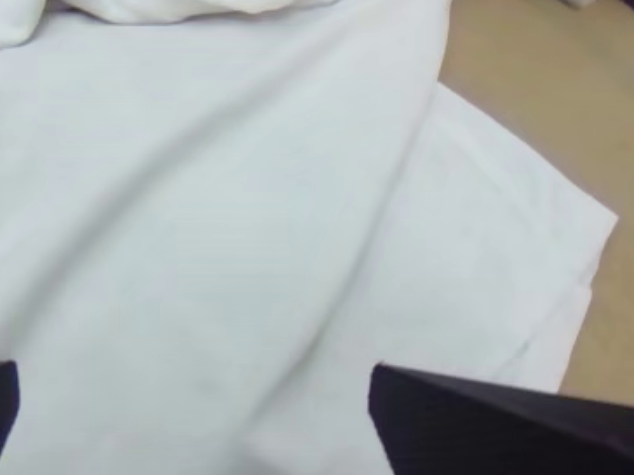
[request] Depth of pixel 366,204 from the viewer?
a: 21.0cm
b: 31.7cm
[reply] b
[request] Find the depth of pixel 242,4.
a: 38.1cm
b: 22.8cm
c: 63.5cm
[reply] a
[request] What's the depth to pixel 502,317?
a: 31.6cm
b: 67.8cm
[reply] a
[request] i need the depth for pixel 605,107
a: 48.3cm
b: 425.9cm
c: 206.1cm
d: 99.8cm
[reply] a
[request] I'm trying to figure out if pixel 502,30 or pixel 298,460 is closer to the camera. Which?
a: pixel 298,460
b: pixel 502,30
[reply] a
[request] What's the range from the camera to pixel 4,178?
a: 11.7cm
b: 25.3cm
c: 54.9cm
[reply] b
